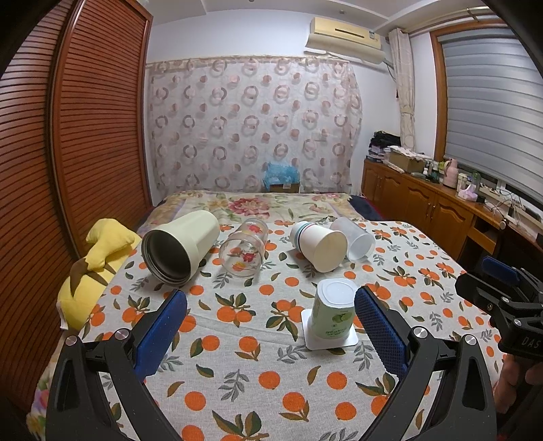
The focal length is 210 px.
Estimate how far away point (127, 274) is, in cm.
29.4
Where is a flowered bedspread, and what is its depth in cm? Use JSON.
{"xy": [229, 207], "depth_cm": 130.9}
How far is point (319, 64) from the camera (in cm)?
166.0
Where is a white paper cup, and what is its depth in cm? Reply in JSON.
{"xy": [323, 247], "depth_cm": 30.4}
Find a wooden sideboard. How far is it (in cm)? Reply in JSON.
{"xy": [432, 207], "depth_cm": 122.4}
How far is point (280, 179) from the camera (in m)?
2.108
